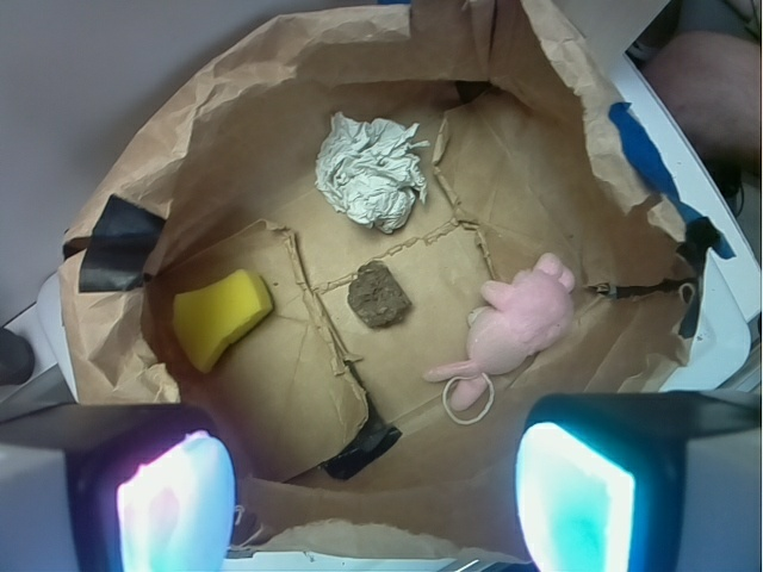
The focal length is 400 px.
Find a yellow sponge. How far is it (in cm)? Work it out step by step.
Position in the image: (219, 317)
Endpoints: (180, 346), (255, 273)
Span in the image = √((255 − 180)² + (346 − 273)²) = 105 px
Physical span ≈ 6.0 cm
Distance = focal length × physical span / span in the image = 400 × 6.0 / 105 = 22.9 cm
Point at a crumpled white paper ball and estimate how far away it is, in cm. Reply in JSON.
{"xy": [372, 169], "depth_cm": 21.5}
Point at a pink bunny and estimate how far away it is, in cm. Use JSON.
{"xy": [521, 319], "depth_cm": 20.4}
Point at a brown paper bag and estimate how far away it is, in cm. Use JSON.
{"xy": [239, 132], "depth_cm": 21.3}
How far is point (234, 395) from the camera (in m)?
0.24
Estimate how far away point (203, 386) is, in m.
0.24
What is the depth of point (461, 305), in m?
0.24
